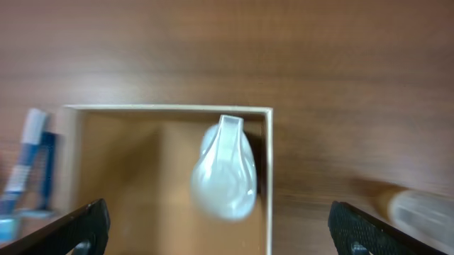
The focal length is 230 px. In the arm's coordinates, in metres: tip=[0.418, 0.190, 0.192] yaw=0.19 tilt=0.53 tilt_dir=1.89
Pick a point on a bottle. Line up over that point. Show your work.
Bottle: at (224, 174)
Spot straight below the gripper: (230, 192)
Error right in the picture ≈ -0.003 m
Error up in the picture ≈ 0.011 m
Picture right, in the arm's axes = (cos(yaw), sin(yaw)) = (cos(0.19), sin(0.19)) = (0.982, 0.189)
Picture up, in the arm's axes = (-sin(yaw), cos(yaw)) = (-0.189, 0.982)
Move = error right × picture right + error up × picture up = -0.003 × (0.982, 0.189) + 0.011 × (-0.189, 0.982) = (-0.005, 0.010) m
Target = tip + move = (0.418, 0.190) + (-0.005, 0.010) = (0.413, 0.200) m
Length of the move = √((-0.005)² + 0.010²) = 0.011 m
Already lined up (within 0.02 m)? 0.011 < 0.02, so yes
